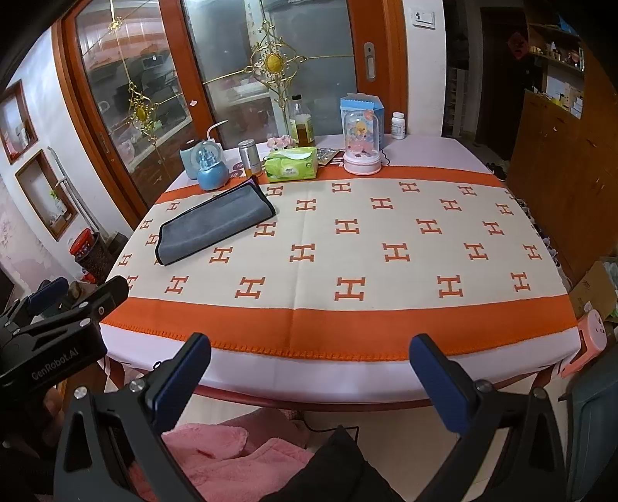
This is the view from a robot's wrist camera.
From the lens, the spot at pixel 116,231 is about 1.298 m away.
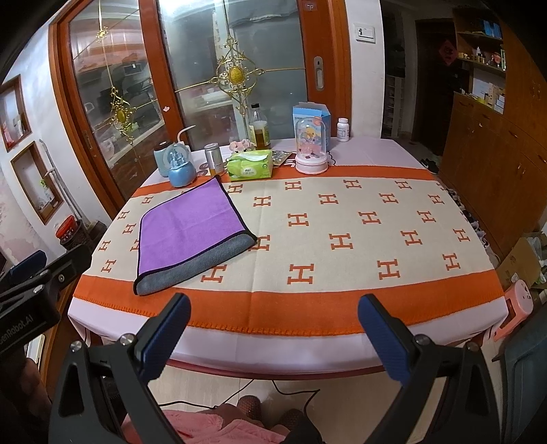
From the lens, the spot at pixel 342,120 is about 0.755 m away.
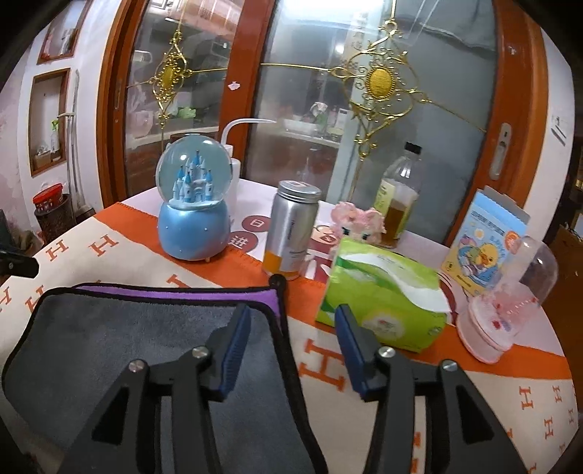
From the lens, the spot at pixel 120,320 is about 0.163 m away.
